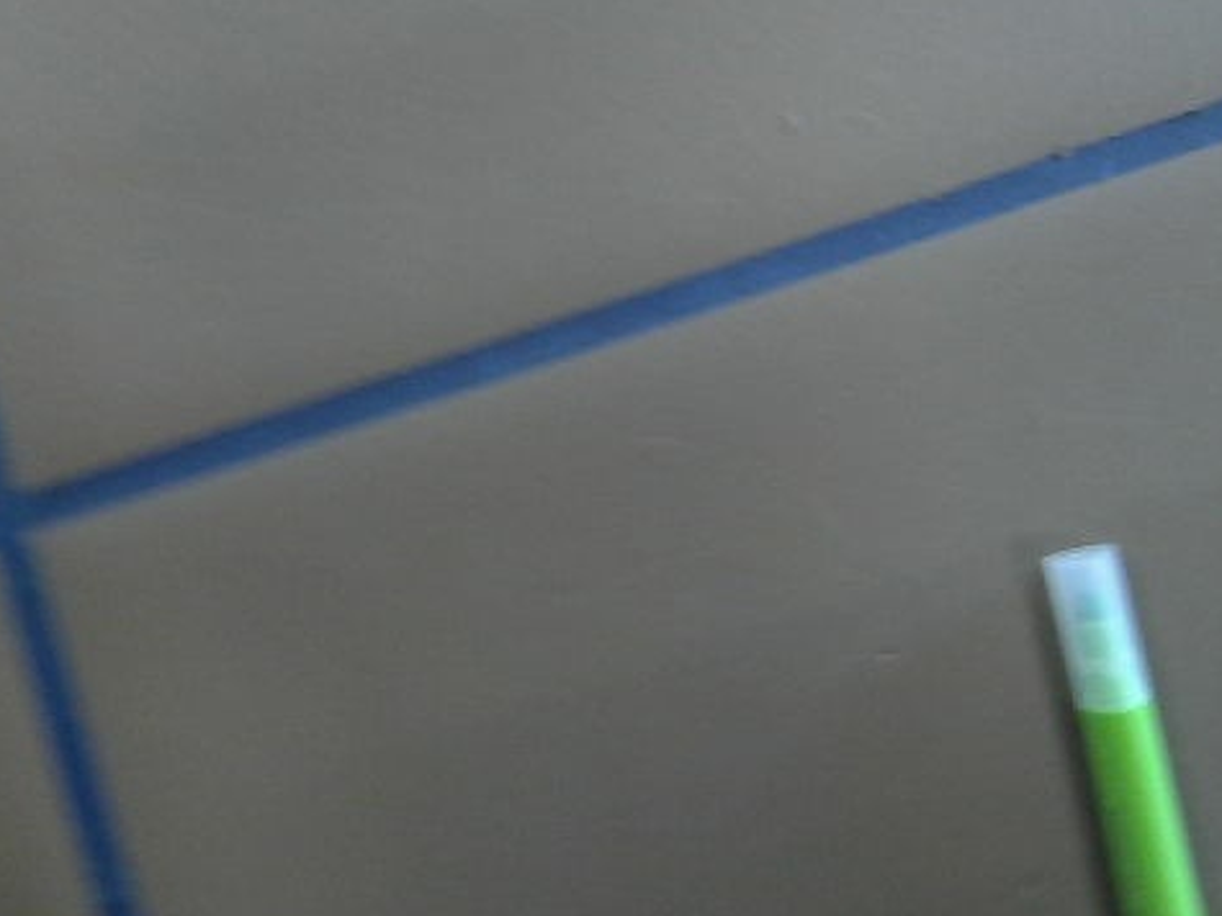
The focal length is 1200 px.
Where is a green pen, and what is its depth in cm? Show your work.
Position in the image: (1140, 811)
Edge pixels: (1091, 776), (1166, 759)
Apparent span = sqrt((1166 - 1091)^2 + (776 - 759)^2) = 77 px
Actual span: about 1.9 cm
Distance from the camera = focal length * actual span / apparent span = 1200 * 1.9 / 77 = 29.6 cm
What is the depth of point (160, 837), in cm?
29.3
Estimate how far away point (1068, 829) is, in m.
0.29
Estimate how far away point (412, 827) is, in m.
0.29
